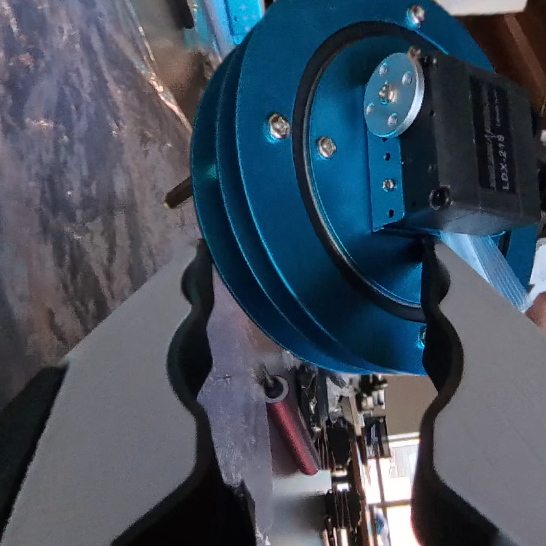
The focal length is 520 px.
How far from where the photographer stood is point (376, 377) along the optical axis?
4.340 m

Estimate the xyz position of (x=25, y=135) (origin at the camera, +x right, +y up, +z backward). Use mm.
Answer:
(-54, 30, -125)

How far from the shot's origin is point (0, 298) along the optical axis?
0.353 feet

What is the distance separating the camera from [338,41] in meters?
0.142

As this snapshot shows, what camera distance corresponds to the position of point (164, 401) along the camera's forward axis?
8.5cm

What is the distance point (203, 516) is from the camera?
0.071 metres

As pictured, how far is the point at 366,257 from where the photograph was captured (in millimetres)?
135

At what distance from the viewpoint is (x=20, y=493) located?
0.072 meters

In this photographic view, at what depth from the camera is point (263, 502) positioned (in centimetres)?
30.0

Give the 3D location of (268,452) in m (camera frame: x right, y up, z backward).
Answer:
(0.000, -0.116, -0.332)

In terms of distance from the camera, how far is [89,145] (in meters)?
0.155
